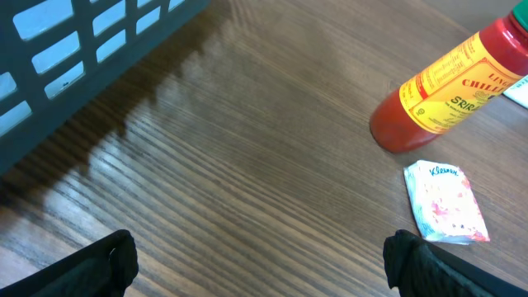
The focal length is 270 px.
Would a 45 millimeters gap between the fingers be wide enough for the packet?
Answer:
No.
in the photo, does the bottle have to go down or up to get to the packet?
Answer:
down
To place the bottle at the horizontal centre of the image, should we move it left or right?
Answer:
left
